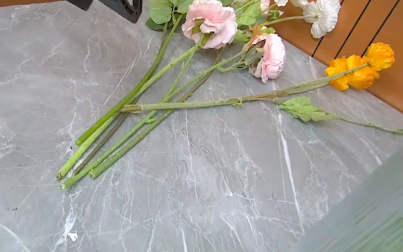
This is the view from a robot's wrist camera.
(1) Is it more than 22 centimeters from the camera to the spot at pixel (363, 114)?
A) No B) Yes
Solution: B
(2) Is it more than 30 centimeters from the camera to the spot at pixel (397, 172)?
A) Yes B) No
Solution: B
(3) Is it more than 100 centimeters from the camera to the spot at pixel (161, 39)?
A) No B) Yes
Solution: A
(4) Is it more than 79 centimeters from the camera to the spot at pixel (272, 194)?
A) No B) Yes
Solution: A
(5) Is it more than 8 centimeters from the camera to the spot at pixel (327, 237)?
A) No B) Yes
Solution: B
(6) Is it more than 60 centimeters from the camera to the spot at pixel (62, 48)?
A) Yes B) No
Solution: B
